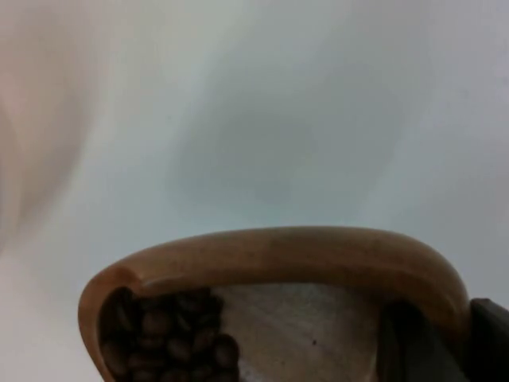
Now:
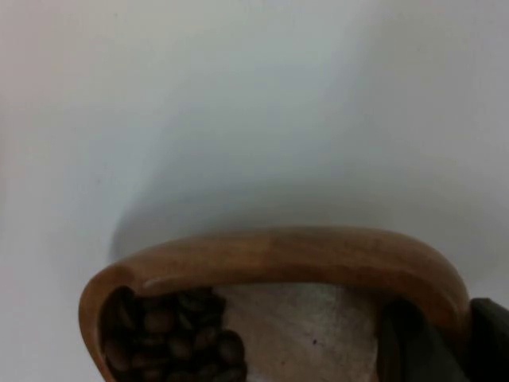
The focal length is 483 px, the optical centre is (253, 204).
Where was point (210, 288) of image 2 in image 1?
moved
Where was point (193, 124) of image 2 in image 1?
[297, 168]
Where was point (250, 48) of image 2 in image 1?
[335, 130]
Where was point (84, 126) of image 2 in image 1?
[234, 162]
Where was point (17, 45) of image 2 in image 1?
[203, 112]
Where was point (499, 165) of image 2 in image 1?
[467, 210]
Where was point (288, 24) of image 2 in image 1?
[357, 120]
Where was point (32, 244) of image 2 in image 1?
[192, 226]
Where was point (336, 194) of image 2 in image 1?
[373, 216]
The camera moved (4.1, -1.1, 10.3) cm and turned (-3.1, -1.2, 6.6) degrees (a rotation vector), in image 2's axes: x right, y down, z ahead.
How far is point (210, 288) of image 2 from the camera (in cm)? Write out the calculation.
Match in image 1: it moved, so can't triangulate
Depth ≈ 12.7 cm
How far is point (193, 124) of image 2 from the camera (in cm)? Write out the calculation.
Match in image 1: (297, 168)
Lens distortion: small
Without the rotation = (297, 168) rotated by (3.1, 1.2, -6.6) degrees = (302, 136)
Disparity in x = 302 − 193 = 109 px
Pixels from centre = 302 − 253 = 49 px
Depth = (focal length × move right − pixels from centre × move ahead) ÷ disparity = (483 × 4.1 − 49 × 10.3) ÷ 109 = (1980.3 − 504.7) ÷ 109 = 1475.6 ÷ 109 = 13.5 cm
